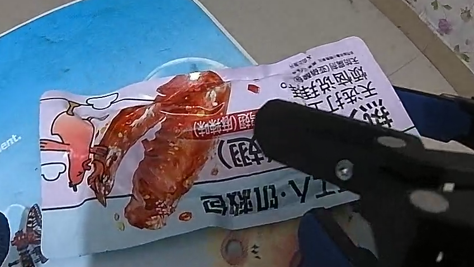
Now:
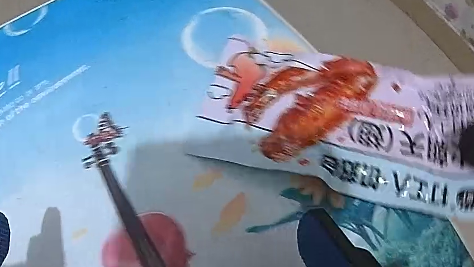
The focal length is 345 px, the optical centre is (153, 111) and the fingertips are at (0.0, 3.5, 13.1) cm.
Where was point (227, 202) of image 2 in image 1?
out of view
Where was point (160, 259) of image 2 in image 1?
out of view
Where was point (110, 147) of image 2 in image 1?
[39, 253]
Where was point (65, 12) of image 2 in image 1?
[3, 57]
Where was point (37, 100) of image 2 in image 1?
out of view
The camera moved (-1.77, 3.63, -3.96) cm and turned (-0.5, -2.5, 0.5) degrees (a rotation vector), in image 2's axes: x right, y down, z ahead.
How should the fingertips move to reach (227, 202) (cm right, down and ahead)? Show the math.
Same point in image 1: out of view, so can't triangulate
Depth: about 13.6 cm
Right of the camera: about 3.0 cm
Down from the camera: about 3.8 cm
Offset = (right, down, depth) - fingertips = (3.0, 3.8, 13.6) - (0.0, 3.5, 13.1) = (3.0, 0.3, 0.5) cm
Is that point where the fingertips would close? maybe
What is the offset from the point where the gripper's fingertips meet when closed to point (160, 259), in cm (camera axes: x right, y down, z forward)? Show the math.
Same point in image 1: out of view, so can't triangulate
Depth: about 12.8 cm
Right of the camera: about 0.3 cm
Down from the camera: about 5.9 cm
Offset = (right, down, depth) - fingertips = (0.3, 5.9, 12.8) - (0.0, 3.5, 13.1) = (0.3, 2.4, -0.3) cm
Is that point where the fingertips would close? no
